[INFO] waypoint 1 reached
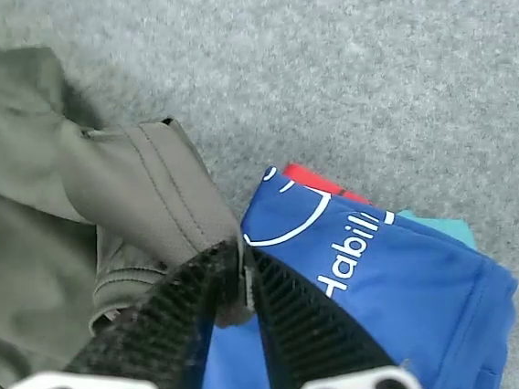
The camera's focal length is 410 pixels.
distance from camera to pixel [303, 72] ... 29.5 centimetres
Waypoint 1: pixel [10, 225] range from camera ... 22.6 centimetres
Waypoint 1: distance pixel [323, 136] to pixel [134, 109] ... 13.1 centimetres
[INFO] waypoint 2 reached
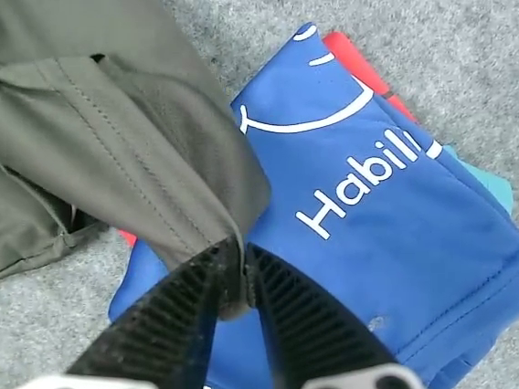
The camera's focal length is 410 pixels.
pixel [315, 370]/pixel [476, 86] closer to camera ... pixel [315, 370]
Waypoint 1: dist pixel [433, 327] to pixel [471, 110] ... 16.8 centimetres
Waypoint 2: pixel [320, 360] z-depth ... 8.4 centimetres
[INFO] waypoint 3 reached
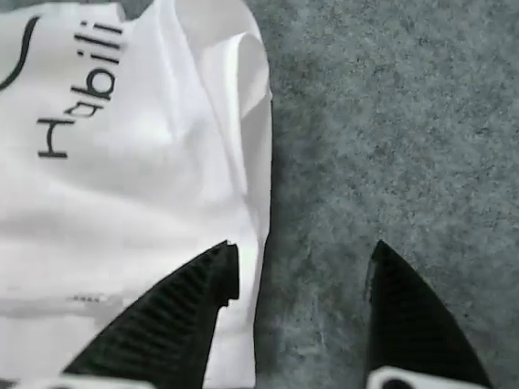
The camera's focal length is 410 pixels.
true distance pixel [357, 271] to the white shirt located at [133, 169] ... 9.9 centimetres
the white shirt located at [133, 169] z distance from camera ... 16.2 centimetres
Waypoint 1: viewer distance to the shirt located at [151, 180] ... 16.2 centimetres
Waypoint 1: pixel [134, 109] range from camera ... 28.0 centimetres
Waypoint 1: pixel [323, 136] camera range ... 29.6 centimetres
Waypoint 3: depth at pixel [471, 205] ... 16.8 centimetres
